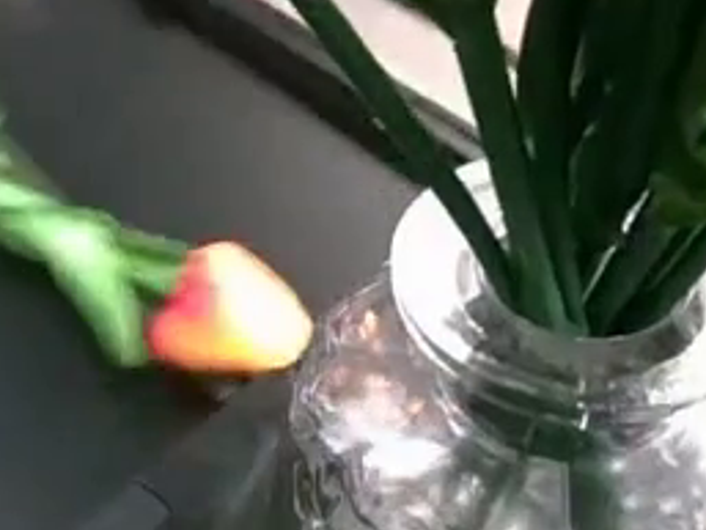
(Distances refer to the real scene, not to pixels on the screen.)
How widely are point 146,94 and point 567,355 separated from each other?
1.148 feet

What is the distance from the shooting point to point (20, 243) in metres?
0.31

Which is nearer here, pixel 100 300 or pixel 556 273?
pixel 556 273

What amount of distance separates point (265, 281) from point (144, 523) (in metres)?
0.21

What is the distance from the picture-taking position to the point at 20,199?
12.65 inches

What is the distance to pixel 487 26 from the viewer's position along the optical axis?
0.218 ft

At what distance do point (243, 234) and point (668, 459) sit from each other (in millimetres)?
265

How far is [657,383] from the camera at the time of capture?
0.264 feet

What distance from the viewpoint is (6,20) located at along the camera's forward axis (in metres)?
0.45

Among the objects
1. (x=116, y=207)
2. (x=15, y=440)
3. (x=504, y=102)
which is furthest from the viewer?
(x=116, y=207)

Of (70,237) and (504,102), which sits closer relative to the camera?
(504,102)

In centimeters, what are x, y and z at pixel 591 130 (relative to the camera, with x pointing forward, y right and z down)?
(7.2, 2.0, -1.1)

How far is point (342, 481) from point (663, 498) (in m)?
0.03

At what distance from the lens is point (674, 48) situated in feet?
0.21

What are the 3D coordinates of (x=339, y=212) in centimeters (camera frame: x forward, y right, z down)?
(34.8, -0.4, -2.0)

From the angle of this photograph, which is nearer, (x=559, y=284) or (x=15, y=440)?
(x=559, y=284)

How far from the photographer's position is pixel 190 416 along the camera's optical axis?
0.28 m

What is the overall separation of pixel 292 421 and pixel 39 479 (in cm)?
18.9

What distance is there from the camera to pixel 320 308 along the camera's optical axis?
12.17 inches

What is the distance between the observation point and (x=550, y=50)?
6.8cm

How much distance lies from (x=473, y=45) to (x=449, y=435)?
0.04m

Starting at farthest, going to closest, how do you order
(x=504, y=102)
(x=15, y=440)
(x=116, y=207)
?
(x=116, y=207)
(x=15, y=440)
(x=504, y=102)

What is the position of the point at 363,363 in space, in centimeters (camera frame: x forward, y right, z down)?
(9.6, 0.2, 1.1)
